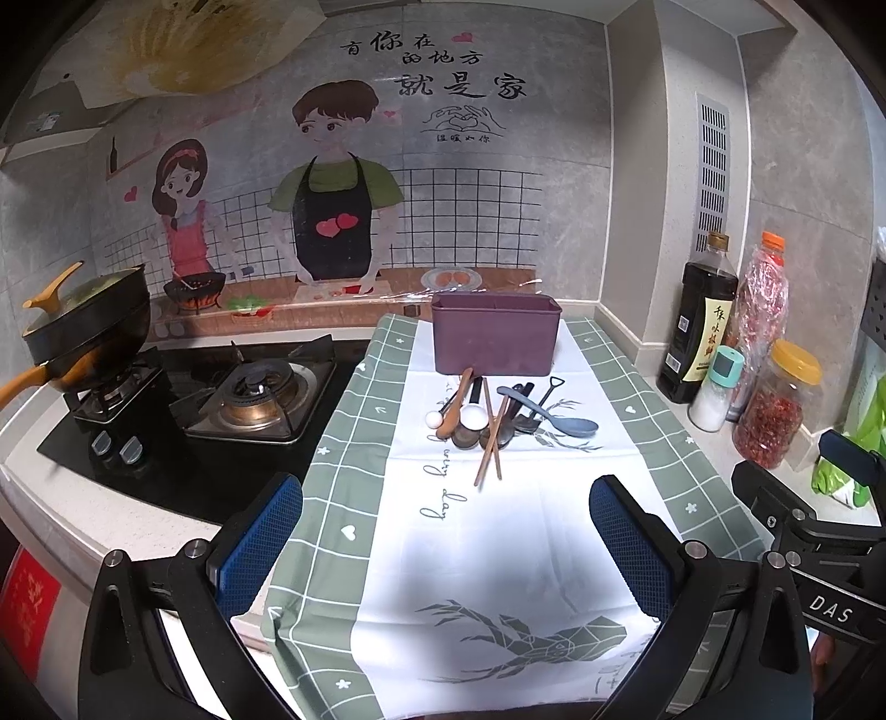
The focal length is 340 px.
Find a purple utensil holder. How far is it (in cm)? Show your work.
Pixel: (493, 333)
Endpoints: (433, 332), (556, 334)
Apparent span = sqrt((556 - 433)^2 + (334 - 332)^2) = 123 px
Physical span: about 18.1 cm
Distance from the camera = focal length * physical span / apparent span = 340 * 18.1 / 123 = 50.0 cm
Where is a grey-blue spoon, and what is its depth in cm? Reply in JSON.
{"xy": [570, 426], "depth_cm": 40.7}
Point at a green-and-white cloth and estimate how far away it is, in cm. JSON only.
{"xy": [420, 594], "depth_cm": 23.3}
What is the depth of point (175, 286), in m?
0.635
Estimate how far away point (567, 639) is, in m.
0.181
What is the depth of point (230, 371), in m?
0.532
